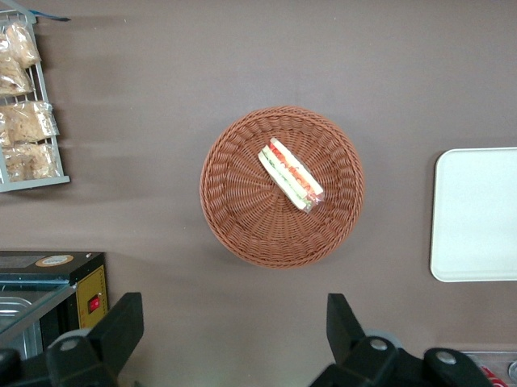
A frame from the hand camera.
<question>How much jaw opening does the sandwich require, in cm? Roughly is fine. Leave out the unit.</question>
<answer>5</answer>
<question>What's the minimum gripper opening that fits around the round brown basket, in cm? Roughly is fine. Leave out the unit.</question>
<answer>29</answer>
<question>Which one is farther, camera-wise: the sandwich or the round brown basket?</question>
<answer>round brown basket</answer>
